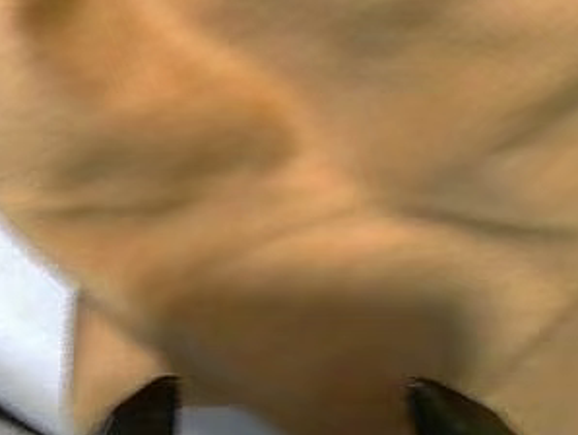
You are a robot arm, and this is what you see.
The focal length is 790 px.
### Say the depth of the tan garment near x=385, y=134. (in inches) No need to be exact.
Depth: 4 inches.

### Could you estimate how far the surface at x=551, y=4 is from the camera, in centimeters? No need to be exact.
Depth: 9 centimeters.

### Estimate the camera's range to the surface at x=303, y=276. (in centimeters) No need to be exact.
I'd say 10 centimeters.

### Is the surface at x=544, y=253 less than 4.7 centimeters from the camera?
No

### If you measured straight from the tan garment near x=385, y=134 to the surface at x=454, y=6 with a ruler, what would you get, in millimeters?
Best guess: 18 millimeters.

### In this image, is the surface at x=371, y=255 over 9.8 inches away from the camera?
No

